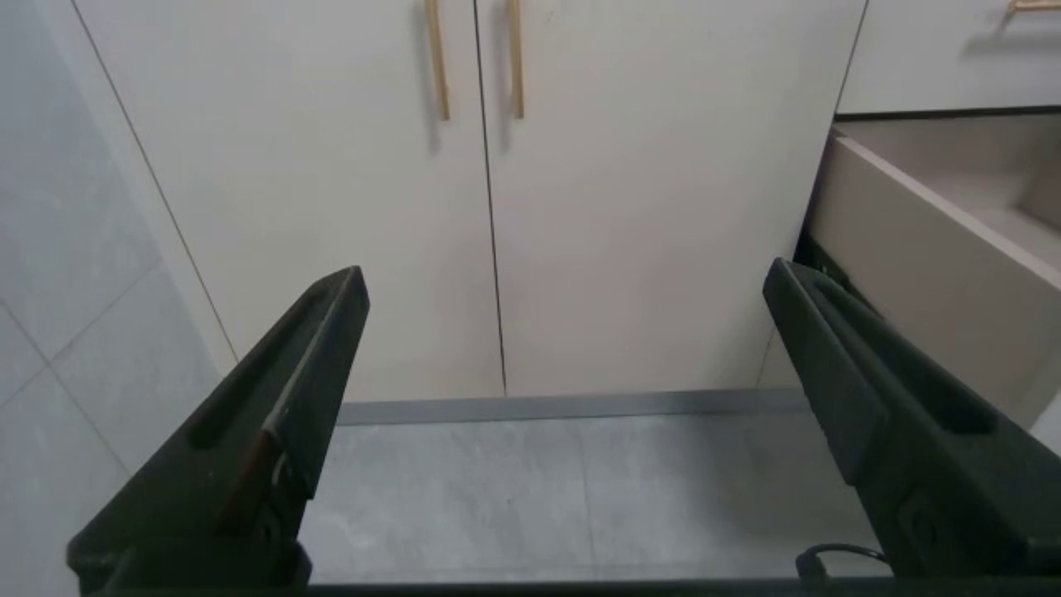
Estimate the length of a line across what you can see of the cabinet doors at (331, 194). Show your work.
Real size ≈ 41.1 cm
Edges: (169, 206), (487, 184)
Size in pixels = √((487 − 169)² + (206 − 184)²) = 319 px
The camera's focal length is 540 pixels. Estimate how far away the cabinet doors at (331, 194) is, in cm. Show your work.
Depth = focal length × real size ÷ size in pixels = 540 × 41.1 ÷ 319 = 69.6 cm
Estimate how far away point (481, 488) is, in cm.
92.0
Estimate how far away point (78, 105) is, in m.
0.591
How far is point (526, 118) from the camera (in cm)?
62.3
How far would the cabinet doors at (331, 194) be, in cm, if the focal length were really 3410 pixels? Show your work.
Depth = focal length × real size ÷ size in pixels = 3410 × 41.1 ÷ 319 = 439.3 cm
